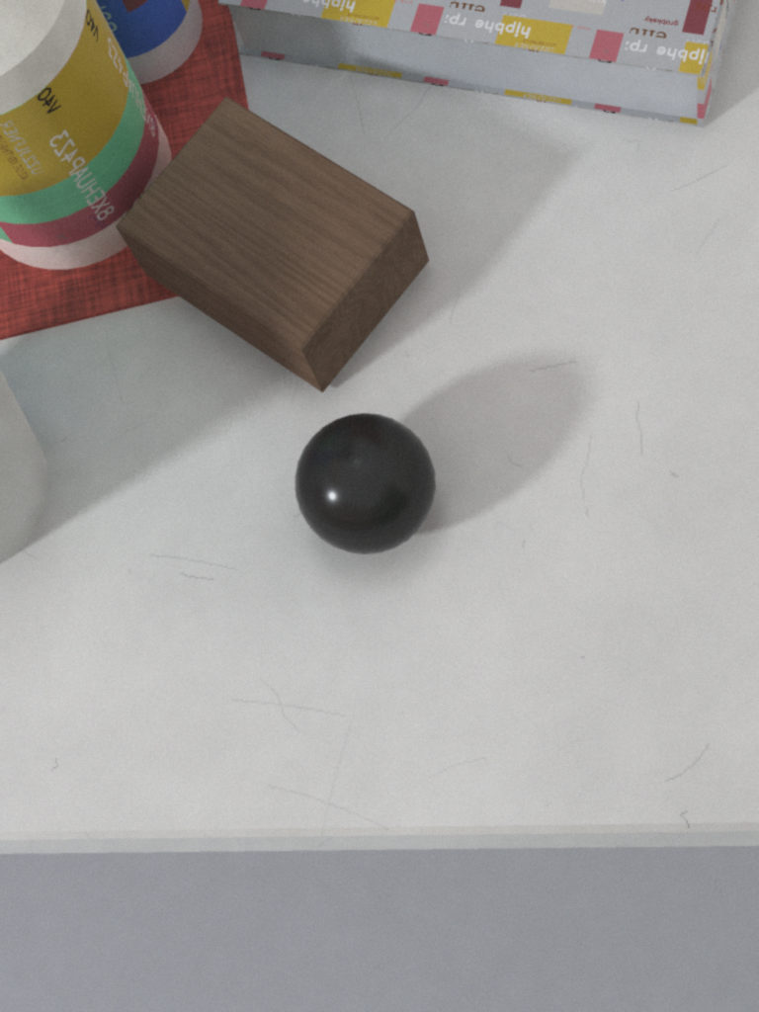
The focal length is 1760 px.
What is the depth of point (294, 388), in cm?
53.4
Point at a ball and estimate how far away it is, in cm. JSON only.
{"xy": [365, 483], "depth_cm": 47.8}
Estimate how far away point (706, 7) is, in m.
0.522
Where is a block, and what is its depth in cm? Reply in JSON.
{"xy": [275, 242], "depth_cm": 51.3}
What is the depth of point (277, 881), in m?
1.180
